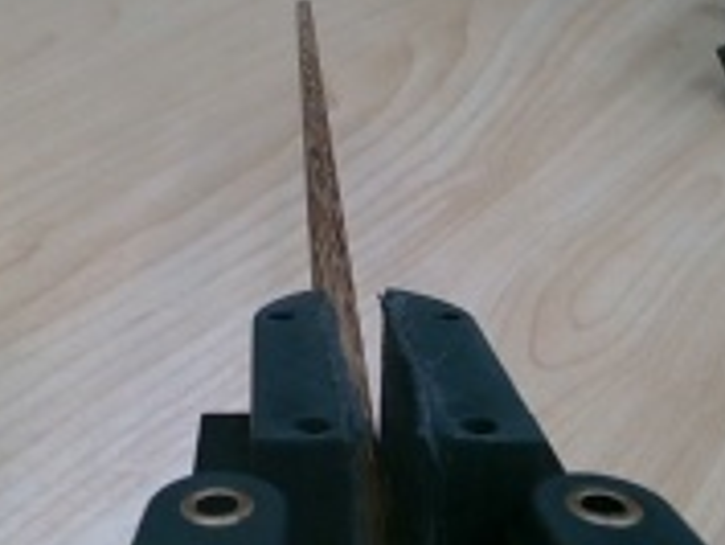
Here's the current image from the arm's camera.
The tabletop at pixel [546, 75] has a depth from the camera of 0.362m.
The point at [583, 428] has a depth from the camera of 0.222m.
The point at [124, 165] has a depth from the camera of 0.277m.
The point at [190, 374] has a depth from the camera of 0.215m.
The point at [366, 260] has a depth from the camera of 0.260m.
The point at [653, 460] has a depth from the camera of 0.217m.
